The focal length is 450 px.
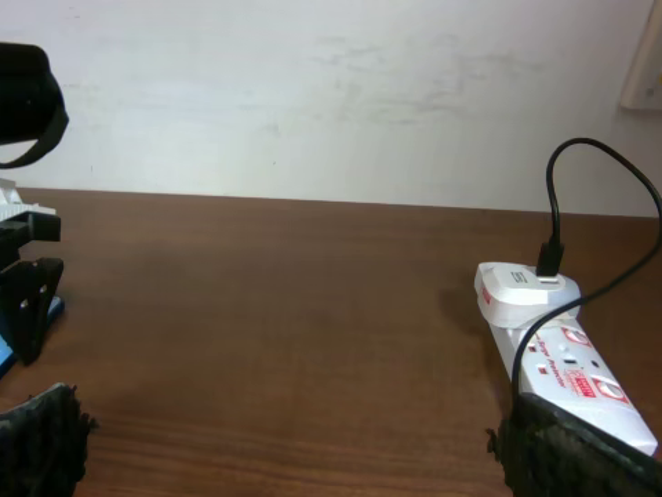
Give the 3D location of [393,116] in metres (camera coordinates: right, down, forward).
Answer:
(0.079, -0.168, 0.579)

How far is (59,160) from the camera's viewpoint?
24.13 inches

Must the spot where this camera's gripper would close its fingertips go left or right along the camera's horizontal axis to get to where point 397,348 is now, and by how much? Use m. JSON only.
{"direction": "right", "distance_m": 0.061}

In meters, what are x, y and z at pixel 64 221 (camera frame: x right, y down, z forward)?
(-0.339, -0.034, 0.541)

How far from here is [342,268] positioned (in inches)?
18.77

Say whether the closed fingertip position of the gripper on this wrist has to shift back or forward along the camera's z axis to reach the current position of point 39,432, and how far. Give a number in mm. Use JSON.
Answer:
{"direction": "back", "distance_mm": 19}

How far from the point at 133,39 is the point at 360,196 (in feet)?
1.17

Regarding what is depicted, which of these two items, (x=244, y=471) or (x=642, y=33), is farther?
(x=642, y=33)

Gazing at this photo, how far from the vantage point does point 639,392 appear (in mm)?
343

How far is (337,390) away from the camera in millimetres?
327

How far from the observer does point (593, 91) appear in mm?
563

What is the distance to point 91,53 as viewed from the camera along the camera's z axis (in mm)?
544

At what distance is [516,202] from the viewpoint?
24.93 inches

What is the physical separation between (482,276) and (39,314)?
34.9cm

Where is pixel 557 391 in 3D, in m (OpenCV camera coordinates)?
(0.148, 0.093, 0.303)

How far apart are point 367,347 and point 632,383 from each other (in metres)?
0.20

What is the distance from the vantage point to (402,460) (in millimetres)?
280

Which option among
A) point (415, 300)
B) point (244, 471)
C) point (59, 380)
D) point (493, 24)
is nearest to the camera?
point (244, 471)

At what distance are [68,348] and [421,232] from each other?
399 millimetres

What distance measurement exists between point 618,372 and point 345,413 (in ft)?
0.72

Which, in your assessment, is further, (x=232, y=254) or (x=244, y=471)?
(x=232, y=254)

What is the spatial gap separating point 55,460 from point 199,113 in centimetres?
55.7

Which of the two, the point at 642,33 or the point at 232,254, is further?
the point at 642,33

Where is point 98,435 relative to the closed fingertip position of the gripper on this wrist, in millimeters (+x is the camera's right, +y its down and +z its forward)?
(-143, 87, 184)

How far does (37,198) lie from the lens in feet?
1.97

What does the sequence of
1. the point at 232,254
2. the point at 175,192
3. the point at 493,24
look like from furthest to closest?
the point at 175,192 → the point at 493,24 → the point at 232,254

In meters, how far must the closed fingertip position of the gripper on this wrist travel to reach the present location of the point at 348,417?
0.23
